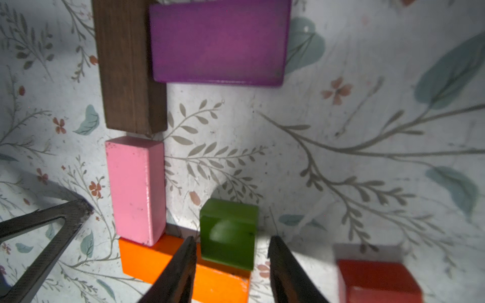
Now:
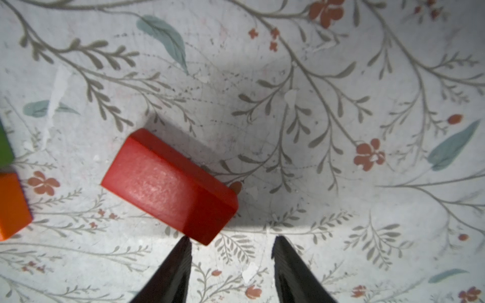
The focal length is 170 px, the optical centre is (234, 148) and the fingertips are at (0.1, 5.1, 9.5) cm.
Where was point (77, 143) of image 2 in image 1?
[314, 251]
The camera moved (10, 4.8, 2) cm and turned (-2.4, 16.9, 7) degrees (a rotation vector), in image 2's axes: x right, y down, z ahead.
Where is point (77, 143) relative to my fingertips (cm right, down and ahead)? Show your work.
In image 1: (314, 251)
Lens distortion: small
With the camera's turn undone = (314, 251) rotated by (2.4, -16.9, -7) degrees = (268, 226)
Shift in x = 268 − 77 = 191 px
Pixels from centre = 268 − 234 = 34 px
Depth = (focal length × move right − pixels from centre × move ahead) / shift = (170 × 10 − 34 × 2) / 191 = (1700 − 68) / 191 = 1632 / 191 = 8.5 cm
Right of the camera = (x − centre x) × depth / focal length = (77 − 234) × 8.5 / 170 = -7.8 cm
Down from the camera = (y − centre y) × depth / focal length = (143 − 148) × 8.5 / 170 = -0.2 cm
Offset = (right, down, depth) − fingertips = (-7.8, -0.2, 8.5) − (0.1, 5.1, 9.5) = (-7.9, -5.3, -1.0) cm
Between the fingers? no
